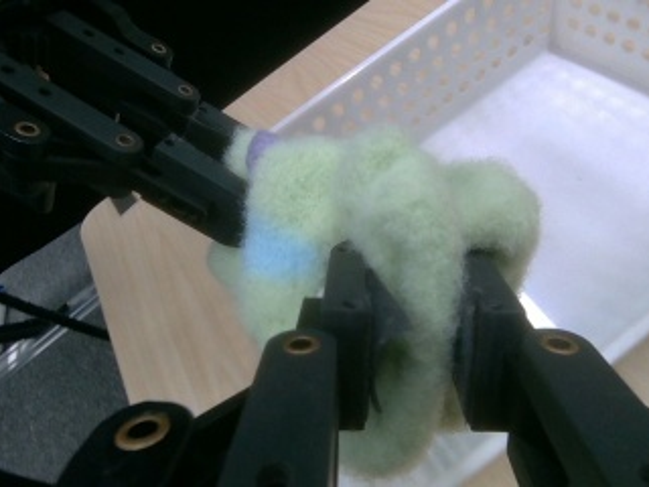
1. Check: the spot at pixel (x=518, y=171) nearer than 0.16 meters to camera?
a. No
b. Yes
a.
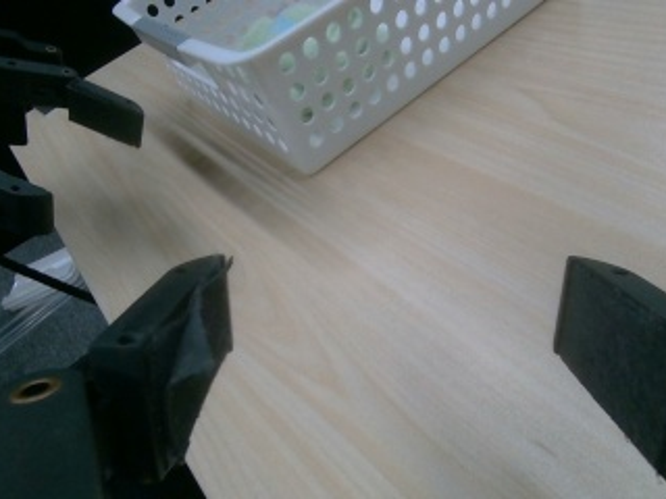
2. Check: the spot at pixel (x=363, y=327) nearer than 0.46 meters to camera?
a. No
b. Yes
b.
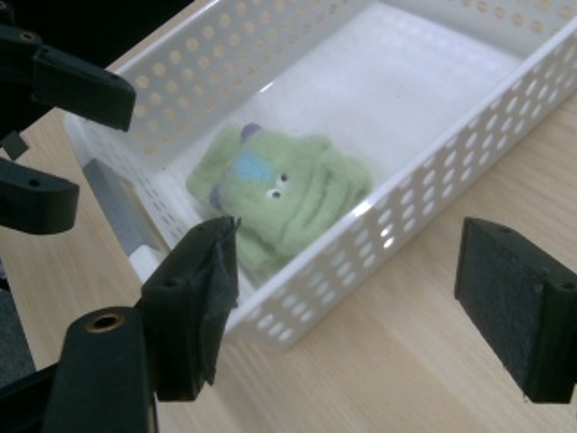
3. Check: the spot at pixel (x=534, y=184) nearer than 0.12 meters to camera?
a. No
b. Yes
a.
